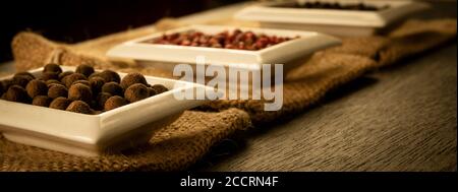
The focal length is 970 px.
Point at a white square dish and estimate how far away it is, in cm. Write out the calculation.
Pixel: (223, 54)
Edge pixels: (107, 54), (339, 42)
Apparent size = √((339 - 107)² + (54 - 42)²) = 232 px
Actual size ≈ 10.0 cm
Distance from the camera = focal length · actual size / apparent size = 970 · 10.0 / 232 = 41.8 cm
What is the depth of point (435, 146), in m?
0.350
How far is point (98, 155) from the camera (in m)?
0.318
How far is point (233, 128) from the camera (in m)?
0.355
